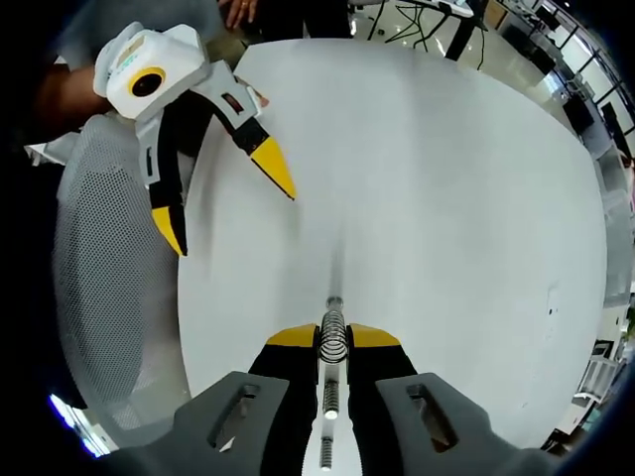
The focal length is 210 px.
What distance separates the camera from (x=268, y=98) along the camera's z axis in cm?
24.3

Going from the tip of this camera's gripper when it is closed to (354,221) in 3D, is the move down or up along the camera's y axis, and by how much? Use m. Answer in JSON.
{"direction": "up", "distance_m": 0.075}

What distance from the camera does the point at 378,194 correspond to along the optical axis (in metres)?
0.217

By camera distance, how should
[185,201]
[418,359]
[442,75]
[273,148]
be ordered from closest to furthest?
[273,148]
[418,359]
[185,201]
[442,75]

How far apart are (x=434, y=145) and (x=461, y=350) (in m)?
0.260

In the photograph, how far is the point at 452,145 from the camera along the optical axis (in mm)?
227

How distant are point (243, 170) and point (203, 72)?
13.3cm

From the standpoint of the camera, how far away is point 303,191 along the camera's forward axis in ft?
0.719

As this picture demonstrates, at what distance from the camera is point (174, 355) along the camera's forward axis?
0.668 ft

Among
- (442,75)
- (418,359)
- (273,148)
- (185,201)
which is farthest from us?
(442,75)

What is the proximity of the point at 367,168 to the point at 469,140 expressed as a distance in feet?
0.566

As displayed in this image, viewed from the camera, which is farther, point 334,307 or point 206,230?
point 206,230

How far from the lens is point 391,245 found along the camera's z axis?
0.209m

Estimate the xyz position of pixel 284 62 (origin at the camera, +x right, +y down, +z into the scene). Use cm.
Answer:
(-6.8, -28.4, 25.7)

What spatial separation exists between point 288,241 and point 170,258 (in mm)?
177

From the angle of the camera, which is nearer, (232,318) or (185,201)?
(232,318)

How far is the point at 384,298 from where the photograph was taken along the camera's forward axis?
0.658ft

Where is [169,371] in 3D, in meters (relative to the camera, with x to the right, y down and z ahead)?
(-0.223, 0.195, 0.187)

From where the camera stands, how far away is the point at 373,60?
0.254 meters

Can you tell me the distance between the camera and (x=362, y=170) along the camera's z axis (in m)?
0.222

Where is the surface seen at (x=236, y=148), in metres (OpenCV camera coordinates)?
(-0.111, -0.108, 0.231)

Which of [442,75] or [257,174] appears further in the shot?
[442,75]

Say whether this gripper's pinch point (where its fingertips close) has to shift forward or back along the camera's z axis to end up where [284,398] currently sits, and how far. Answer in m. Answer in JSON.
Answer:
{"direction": "back", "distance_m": 0.075}

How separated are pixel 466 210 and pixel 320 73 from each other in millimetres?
280

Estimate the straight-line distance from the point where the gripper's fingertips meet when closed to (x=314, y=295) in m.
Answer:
0.079

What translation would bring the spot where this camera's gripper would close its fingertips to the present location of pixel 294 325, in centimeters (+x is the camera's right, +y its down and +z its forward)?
(-3.6, 3.1, 7.3)

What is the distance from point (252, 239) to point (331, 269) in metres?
0.088
